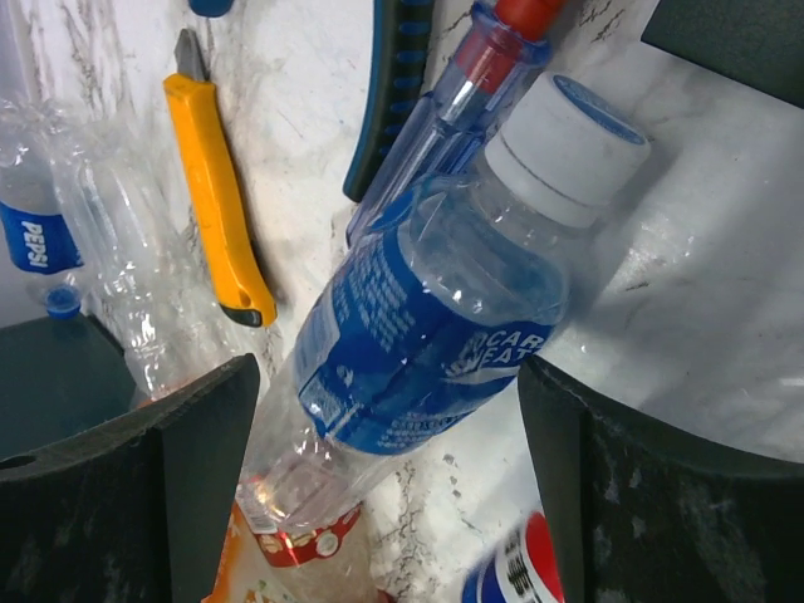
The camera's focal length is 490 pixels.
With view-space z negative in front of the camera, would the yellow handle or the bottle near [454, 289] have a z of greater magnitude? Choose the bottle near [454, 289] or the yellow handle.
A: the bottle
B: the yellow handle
B
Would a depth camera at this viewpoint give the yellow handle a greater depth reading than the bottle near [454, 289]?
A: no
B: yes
B
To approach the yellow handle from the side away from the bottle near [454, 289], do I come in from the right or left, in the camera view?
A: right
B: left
B
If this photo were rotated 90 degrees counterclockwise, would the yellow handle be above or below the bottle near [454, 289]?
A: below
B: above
A
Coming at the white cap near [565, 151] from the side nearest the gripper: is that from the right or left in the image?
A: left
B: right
A
